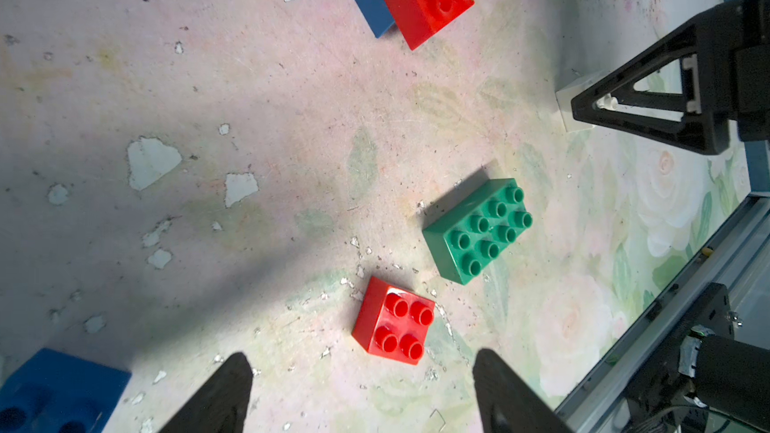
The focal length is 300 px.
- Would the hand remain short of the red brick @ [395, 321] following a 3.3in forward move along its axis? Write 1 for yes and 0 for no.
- 0
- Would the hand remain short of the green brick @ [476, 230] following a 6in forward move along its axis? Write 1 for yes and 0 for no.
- 0
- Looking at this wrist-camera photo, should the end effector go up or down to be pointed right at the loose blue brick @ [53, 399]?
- Down
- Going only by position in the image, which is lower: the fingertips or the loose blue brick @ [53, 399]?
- The loose blue brick @ [53, 399]
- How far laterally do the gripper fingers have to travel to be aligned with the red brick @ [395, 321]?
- Right 0.6in
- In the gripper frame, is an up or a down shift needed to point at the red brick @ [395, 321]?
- Down
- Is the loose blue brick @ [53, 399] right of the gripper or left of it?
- Left
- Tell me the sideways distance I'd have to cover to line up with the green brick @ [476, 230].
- Right 2.5in
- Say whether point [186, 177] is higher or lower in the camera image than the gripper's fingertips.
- Higher
